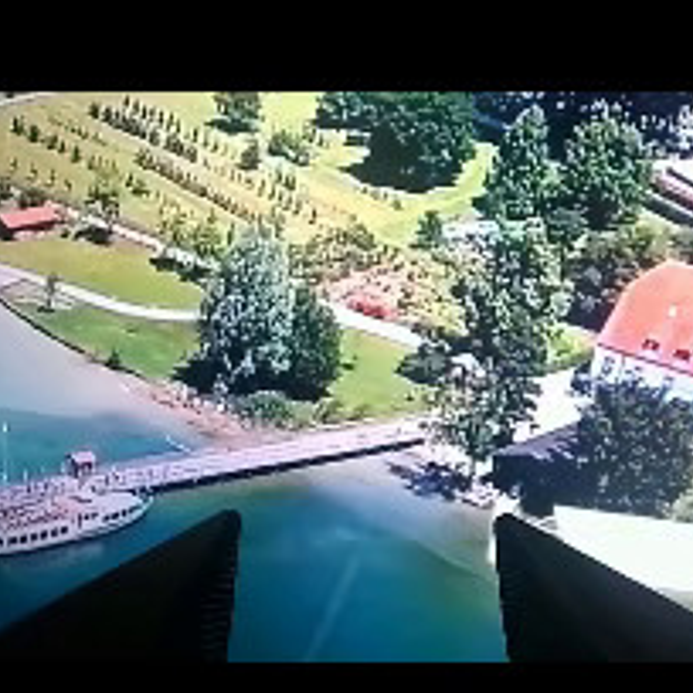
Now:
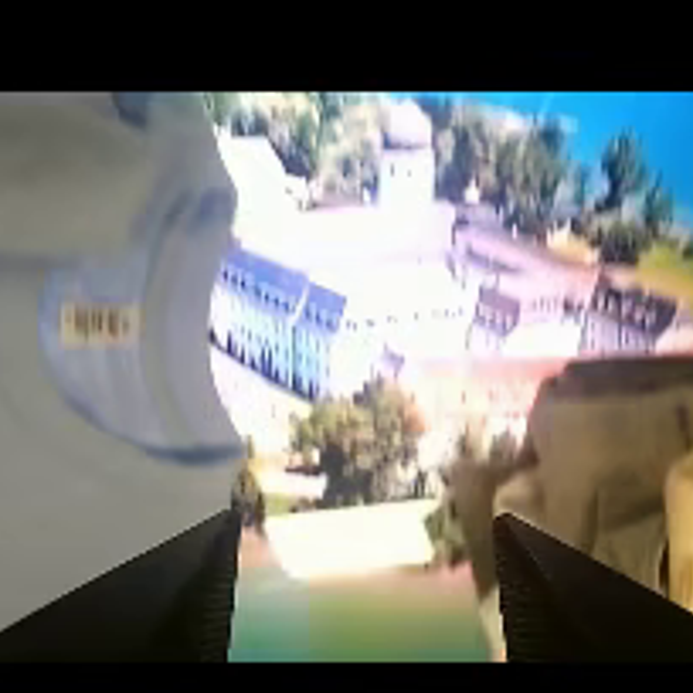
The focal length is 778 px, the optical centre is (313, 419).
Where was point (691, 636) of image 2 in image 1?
on the gripper
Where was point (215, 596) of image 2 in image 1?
on the gripper
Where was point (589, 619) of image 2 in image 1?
on the gripper
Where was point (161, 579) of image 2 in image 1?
on the gripper
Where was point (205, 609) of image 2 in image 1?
on the gripper
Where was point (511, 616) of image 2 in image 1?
on the gripper
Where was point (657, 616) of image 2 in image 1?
on the gripper
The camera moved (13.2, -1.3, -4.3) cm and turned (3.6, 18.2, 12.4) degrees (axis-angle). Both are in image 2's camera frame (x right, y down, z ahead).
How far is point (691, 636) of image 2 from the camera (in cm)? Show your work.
In image 1: it moves with the camera, so can't triangulate
Depth by eye ~ 10.6 cm
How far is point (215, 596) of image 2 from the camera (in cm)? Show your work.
In image 1: it moves with the camera, so can't triangulate
Depth by eye ~ 14.6 cm
